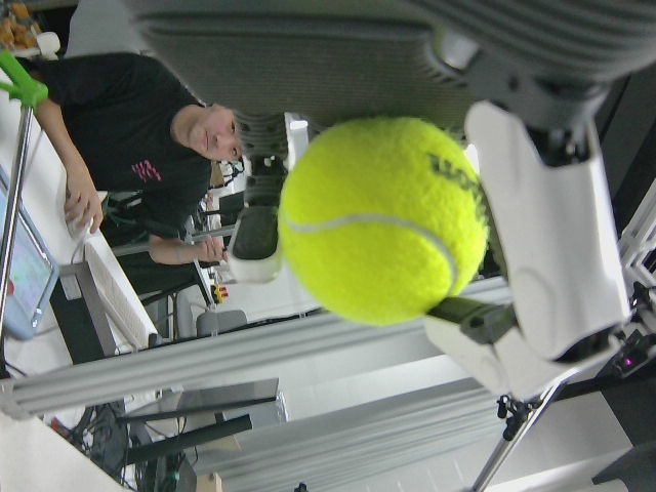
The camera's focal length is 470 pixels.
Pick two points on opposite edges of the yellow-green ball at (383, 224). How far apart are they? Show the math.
Actual size ≈ 5.0 cm
Endpoints: (383, 118), (383, 324)
Size in the image = 324 − 118 = 206 px
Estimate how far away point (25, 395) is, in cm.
61.1
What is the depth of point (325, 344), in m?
0.64
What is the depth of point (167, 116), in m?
1.31
